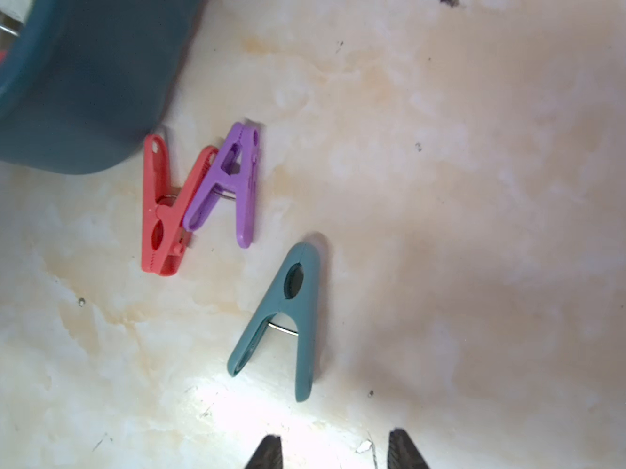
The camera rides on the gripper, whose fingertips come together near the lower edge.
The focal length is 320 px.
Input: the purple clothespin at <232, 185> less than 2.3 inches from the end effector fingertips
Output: No
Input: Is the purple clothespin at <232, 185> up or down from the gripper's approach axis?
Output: Up
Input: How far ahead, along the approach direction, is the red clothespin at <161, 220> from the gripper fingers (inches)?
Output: 2.7 inches
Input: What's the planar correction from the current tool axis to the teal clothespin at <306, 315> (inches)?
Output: Left 0.5 inches; up 0.7 inches
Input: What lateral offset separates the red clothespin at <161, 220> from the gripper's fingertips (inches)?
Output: Left 3.0 inches
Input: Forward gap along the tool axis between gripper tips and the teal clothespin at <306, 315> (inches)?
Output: 1.7 inches
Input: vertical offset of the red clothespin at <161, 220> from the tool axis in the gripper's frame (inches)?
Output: Up 1.9 inches
